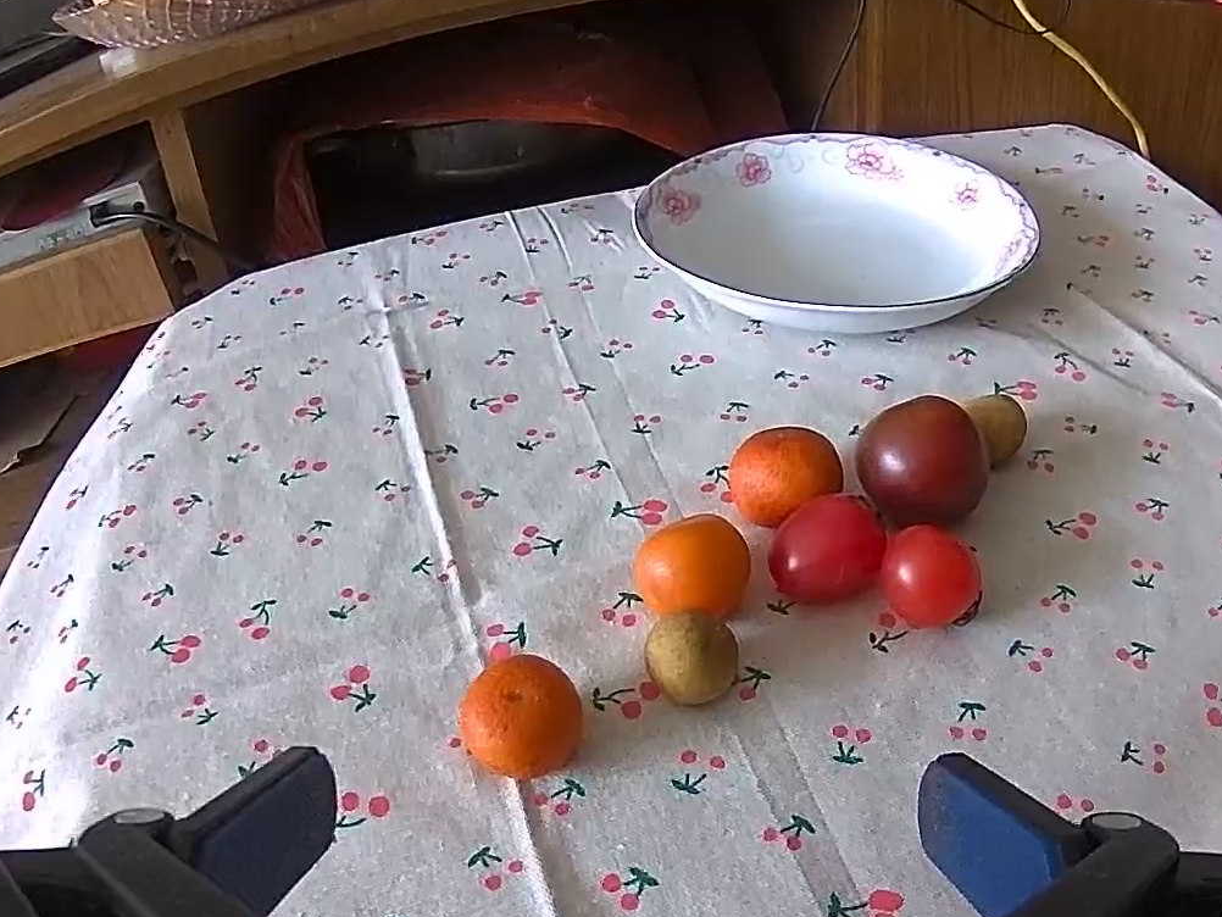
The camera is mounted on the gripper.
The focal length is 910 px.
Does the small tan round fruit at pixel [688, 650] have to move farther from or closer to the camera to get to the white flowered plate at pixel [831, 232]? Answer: Farther.
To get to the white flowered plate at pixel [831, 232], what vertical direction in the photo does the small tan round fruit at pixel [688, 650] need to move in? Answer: Up.
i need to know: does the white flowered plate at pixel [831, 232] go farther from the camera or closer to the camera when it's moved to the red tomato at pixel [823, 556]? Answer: Closer.
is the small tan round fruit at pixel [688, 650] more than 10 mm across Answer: Yes.
